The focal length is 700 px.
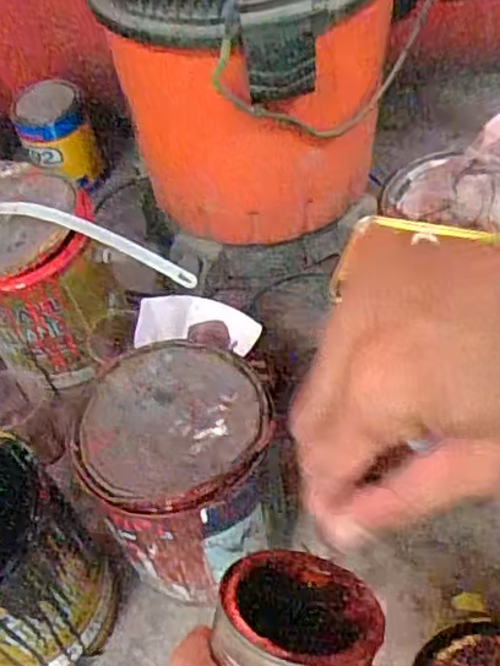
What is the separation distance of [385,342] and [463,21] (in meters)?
0.77

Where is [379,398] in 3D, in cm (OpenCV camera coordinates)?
(4.2, 2.2, 23.2)

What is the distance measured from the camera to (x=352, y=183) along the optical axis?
830 mm

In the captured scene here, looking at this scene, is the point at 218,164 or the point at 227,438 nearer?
the point at 227,438

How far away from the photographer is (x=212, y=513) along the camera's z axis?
0.51 m

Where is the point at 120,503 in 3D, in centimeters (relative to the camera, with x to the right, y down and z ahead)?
(-9.3, 12.3, 49.1)

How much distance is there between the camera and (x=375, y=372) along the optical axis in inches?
9.12

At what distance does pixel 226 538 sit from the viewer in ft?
1.76

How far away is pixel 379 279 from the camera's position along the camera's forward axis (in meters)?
0.25

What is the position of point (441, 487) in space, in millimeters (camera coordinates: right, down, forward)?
(68, 55, 250)

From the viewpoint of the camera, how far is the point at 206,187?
791mm

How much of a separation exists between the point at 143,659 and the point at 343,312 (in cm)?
48.8

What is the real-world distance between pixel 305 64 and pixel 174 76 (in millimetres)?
129

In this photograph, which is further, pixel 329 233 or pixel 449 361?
pixel 329 233

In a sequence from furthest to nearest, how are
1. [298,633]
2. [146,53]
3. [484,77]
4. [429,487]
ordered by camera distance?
[484,77] > [146,53] > [298,633] > [429,487]

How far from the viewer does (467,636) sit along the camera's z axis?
595 millimetres

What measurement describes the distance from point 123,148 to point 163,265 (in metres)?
0.37

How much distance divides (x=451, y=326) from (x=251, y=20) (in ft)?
1.54

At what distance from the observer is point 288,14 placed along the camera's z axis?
0.62m

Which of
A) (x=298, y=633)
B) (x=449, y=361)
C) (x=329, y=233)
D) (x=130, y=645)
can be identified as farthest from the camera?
(x=329, y=233)

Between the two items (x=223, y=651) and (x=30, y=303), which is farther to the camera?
(x=30, y=303)

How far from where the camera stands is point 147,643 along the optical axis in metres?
0.61

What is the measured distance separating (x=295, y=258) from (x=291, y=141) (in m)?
0.17
